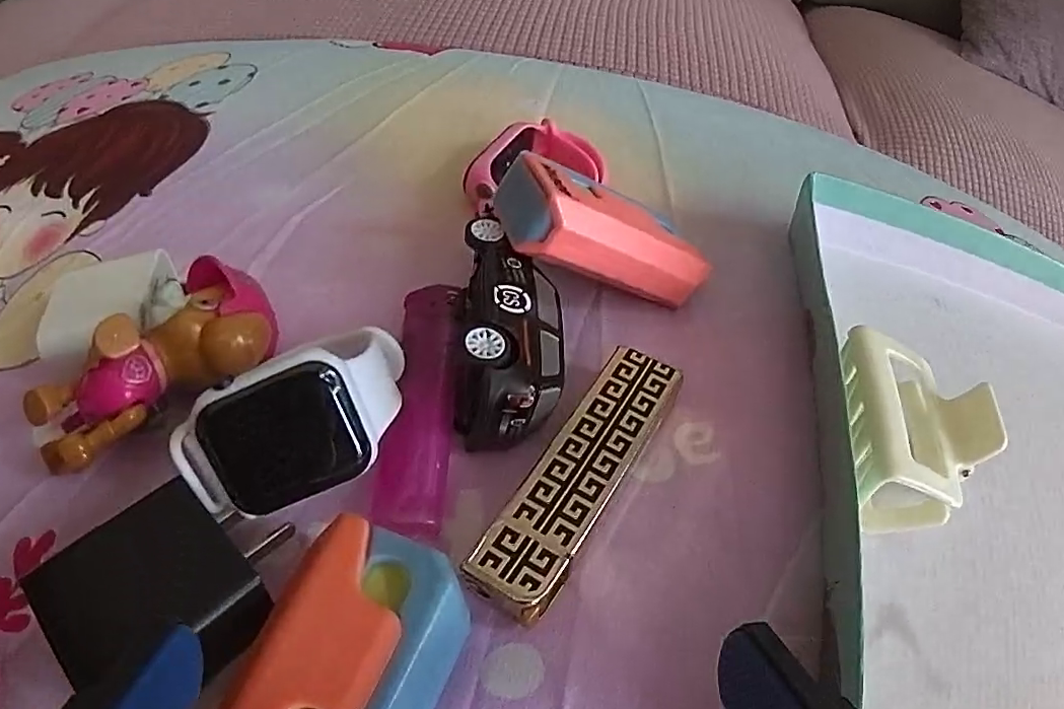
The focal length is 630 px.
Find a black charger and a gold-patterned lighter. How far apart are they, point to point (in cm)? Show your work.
Black charger: pixel (140, 588), depth ≈ 12.2 cm
Gold-patterned lighter: pixel (576, 477), depth ≈ 14.9 cm
Difference in the image plane ≈ 10.1 cm
Depth difference = 14.9 − 12.2 = 2.7 cm
Total distance = √(difference in the image plane² + depth difference²) = √(10.1² + 2.7²) = 10.5 cm
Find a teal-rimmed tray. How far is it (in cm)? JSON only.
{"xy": [840, 487], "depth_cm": 13.5}
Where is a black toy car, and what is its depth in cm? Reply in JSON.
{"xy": [510, 335], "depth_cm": 15.5}
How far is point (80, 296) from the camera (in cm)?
18.0
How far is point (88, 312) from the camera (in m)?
0.176
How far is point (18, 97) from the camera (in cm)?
33.9
